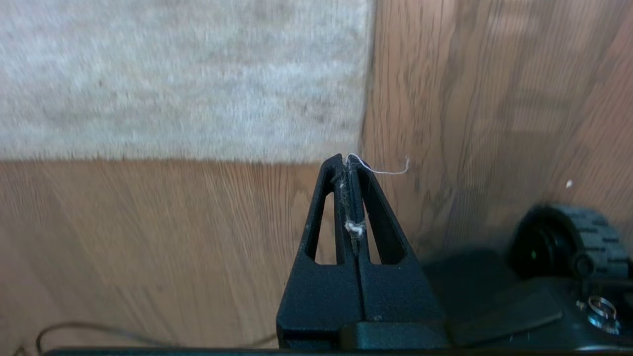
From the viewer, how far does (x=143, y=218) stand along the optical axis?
0.546 m

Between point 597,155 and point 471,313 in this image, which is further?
point 597,155

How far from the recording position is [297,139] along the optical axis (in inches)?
16.66

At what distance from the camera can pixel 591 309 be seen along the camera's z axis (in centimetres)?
31.3

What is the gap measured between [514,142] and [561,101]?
0.071 meters

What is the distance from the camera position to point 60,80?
16.46 inches

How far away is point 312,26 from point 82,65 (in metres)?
0.299

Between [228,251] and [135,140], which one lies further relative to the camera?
[228,251]

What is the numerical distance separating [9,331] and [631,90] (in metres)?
1.243

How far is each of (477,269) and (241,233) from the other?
0.376 m

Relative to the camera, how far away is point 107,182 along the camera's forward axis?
1.680ft

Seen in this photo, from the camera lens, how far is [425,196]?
493 mm

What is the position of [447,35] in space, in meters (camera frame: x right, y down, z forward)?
(0.153, -0.174, 0.374)

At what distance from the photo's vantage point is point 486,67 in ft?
1.281

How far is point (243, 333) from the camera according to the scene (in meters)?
0.700

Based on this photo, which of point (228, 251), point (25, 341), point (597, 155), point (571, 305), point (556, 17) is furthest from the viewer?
point (25, 341)

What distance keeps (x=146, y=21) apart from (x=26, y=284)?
2.070ft

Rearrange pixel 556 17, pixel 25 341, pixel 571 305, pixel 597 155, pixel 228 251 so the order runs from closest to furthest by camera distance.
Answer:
pixel 571 305 → pixel 556 17 → pixel 597 155 → pixel 228 251 → pixel 25 341

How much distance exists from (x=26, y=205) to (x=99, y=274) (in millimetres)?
177

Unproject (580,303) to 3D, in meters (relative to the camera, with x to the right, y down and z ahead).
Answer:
(0.272, 0.124, 0.328)

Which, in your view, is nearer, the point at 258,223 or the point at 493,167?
the point at 493,167

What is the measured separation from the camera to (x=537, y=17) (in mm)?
358

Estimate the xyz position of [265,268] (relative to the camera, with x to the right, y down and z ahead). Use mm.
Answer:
(-96, 157, 592)
